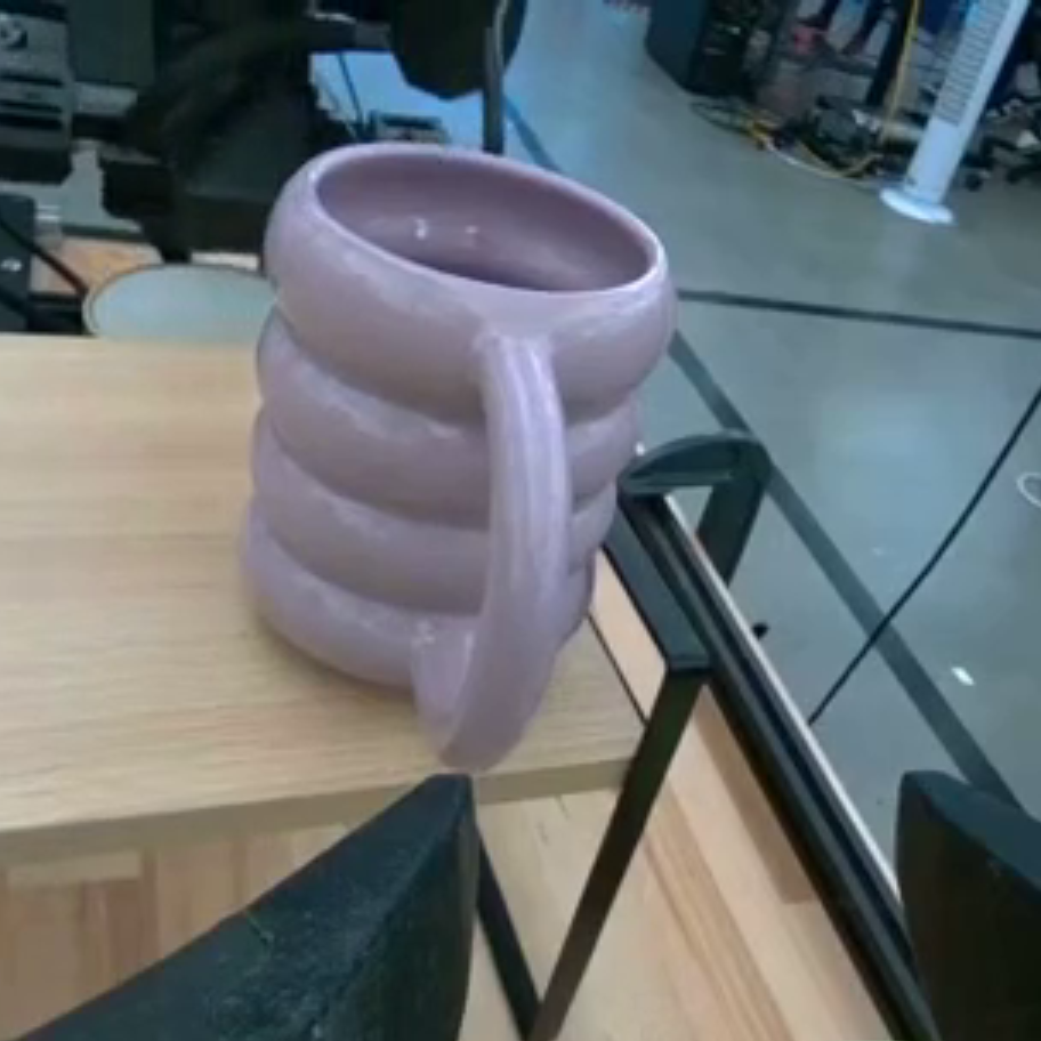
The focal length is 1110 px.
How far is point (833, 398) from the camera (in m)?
2.84
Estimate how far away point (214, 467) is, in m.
0.32
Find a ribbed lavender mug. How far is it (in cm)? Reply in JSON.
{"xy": [470, 327], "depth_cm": 20.0}
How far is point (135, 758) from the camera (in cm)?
23.9
